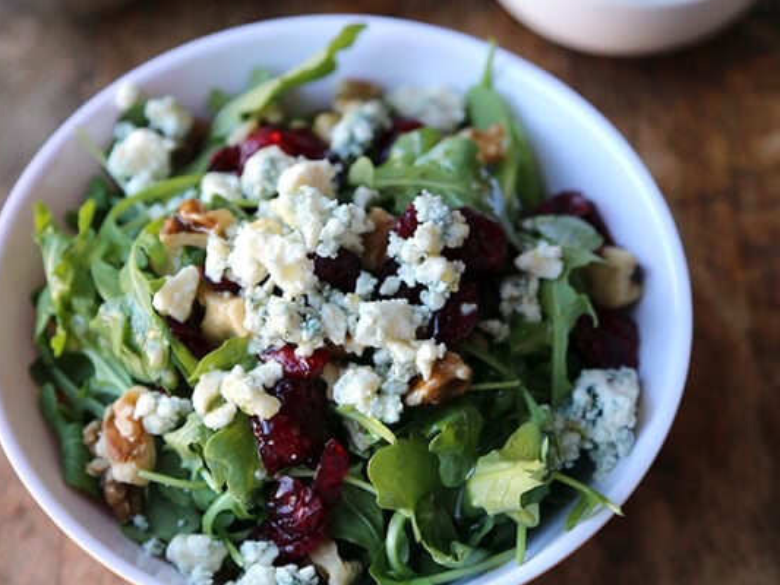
1. What's the camera depth reading for the chopped walnut at 122,442?
0.444 meters
2. what is distance between the chopped walnut at 122,442 and the white ceramic salad bowl at 391,62
0.123 meters
3. Which is the more distant of pixel 390,464 and pixel 445,62?
Pixel 445,62
4. Using depth, how far is pixel 390,464 from pixel 445,62?
0.120 meters
5. What is the depth value of the white ceramic salad bowl at 391,62?
0.501 meters
6. Estimate how far from the lens pixel 752,399 is.
0.516 meters
7. depth of pixel 691,146
0.555 meters
